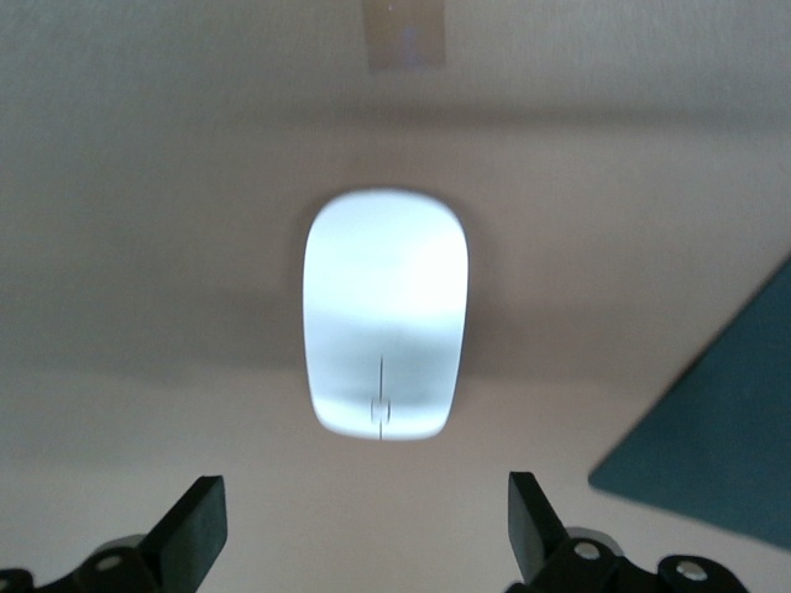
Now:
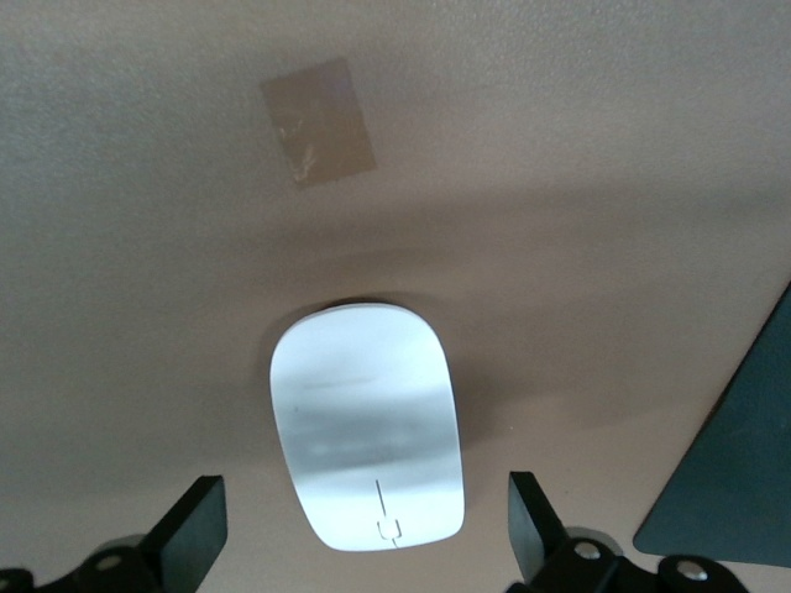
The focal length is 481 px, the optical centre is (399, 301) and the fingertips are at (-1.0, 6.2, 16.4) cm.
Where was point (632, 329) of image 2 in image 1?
[637, 275]
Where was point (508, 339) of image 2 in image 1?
[529, 264]
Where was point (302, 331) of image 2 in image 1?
[343, 208]
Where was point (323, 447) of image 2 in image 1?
[342, 319]
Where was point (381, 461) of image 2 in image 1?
[389, 344]
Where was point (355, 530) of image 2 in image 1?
[349, 406]
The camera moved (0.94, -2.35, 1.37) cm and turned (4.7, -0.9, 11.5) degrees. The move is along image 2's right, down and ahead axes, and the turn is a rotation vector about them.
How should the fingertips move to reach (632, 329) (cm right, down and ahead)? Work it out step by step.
Match in image 1: (637, 275)
Lens distortion: small
Without the rotation = (637, 275) rotated by (-4.7, 0.9, -11.5) degrees = (639, 266)
Parallax in y = 266 - 329 = -63 px
Pixels from centre = 266 - 301 = -35 px
Depth = (focal length × move down - pixels from centre × move ahead) / parallax = (481 × (-2.35) - (-35) × 1.37) / (-63) = (-1130.35 - (-47.95)) / (-63) = -1082.4 / (-63) = 17.2 cm
Right of the camera = (x - centre x) × depth / focal length = (632 - 399) × 17.2 / 481 = 8.3 cm
Down from the camera = (y - centre y) × depth / focal length = (329 - 301) × 17.2 / 481 = 1.0 cm
Offset = (right, down, depth) - fingertips = (8.3, 1.0, 17.2) - (-1.0, 6.2, 16.4) = (9.3, -5.2, 0.8) cm
Would the fingertips close on that exact spot? no
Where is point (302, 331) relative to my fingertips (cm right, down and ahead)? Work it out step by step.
Match in image 1: (343, 208)
Lens distortion: small
Without the rotation = (343, 208) rotated by (-4.7, 0.9, -11.5) degrees = (338, 260)
Parallax in y = 260 - 331 = -71 px
Pixels from centre = 260 - 301 = -41 px
Depth = (focal length × move down - pixels from centre × move ahead) / parallax = (481 × (-2.35) - (-41) × 1.37) / (-71) = (-1130.35 - (-56.17)) / (-71) = -1074.18 / (-71) = 15.1 cm
Right of the camera = (x - centre x) × depth / focal length = (302 - 399) × 15.1 / 481 = -3.0 cm
Down from the camera = (y - centre y) × depth / focal length = (331 - 301) × 15.1 / 481 = 0.9 cm
Offset = (right, down, depth) - fingertips = (-3.0, 0.9, 15.1) - (-1.0, 6.2, 16.4) = (-2.0, -5.3, -1.3) cm
Would the fingertips close on that exact spot? no
